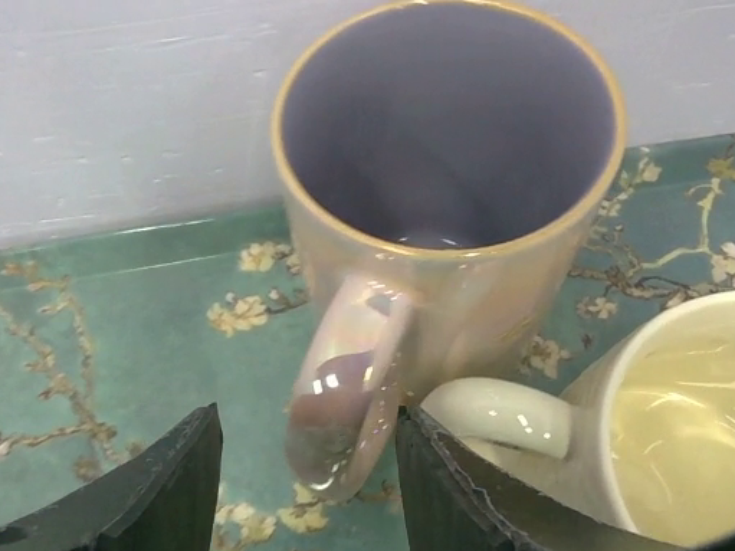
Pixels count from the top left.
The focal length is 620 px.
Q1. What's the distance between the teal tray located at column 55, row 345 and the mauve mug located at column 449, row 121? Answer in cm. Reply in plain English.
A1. The direct distance between the teal tray located at column 55, row 345 and the mauve mug located at column 449, row 121 works out to 18.6 cm.

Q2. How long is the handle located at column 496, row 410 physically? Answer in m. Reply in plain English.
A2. The true length of the handle located at column 496, row 410, not its pixel size, is 0.038 m.

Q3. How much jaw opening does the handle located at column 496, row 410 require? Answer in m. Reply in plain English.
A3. The width across the handle located at column 496, row 410 works out to 0.017 m.

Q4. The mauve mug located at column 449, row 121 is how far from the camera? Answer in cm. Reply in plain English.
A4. The depth of the mauve mug located at column 449, row 121 is 20.4 cm.

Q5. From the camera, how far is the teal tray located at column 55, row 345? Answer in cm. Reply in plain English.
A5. The camera sees the teal tray located at column 55, row 345 at a depth of 27.0 cm.

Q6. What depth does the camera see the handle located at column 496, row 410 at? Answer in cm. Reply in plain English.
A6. Seen from the camera, the handle located at column 496, row 410 lies at a depth of 16.3 cm.

